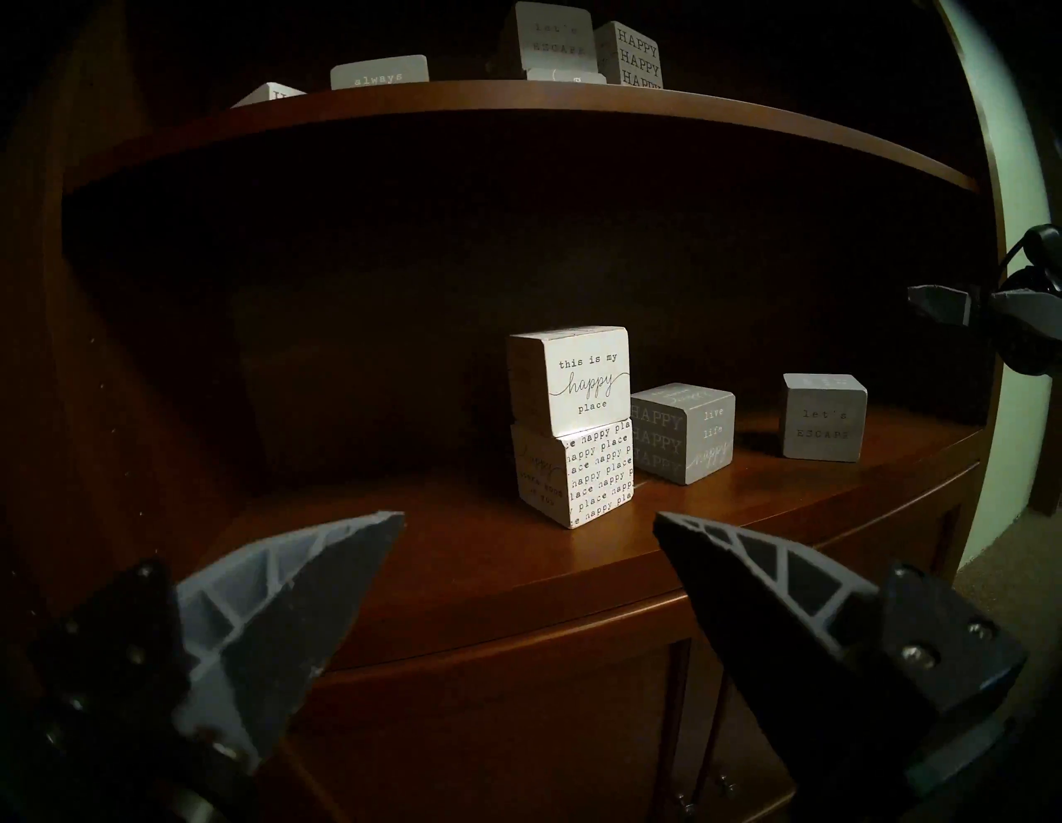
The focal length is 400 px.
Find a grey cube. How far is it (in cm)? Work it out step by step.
Position in the image: (825, 417)
Endpoints: (783, 414), (865, 419)
Size in pixels = √((865 - 783)² + (419 - 414)²) = 82 px
Real size ≈ 8.0 cm
Distance from the camera = focal length · real size / size in pixels = 400 · 8.0 / 82 = 39.0 cm
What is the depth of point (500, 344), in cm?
52.0
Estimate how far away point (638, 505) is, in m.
0.346
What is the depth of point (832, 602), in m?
0.059
